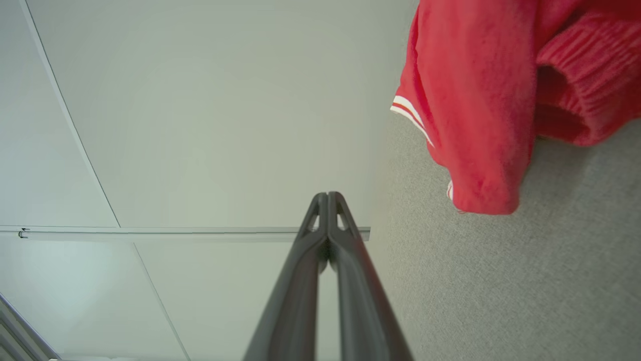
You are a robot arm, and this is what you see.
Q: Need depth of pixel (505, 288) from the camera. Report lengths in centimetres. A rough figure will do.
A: 16 cm
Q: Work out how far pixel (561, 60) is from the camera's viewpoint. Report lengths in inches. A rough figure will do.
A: 3 in
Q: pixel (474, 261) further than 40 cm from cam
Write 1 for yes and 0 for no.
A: 0
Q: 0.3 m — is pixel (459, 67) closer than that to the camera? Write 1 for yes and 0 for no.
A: 1
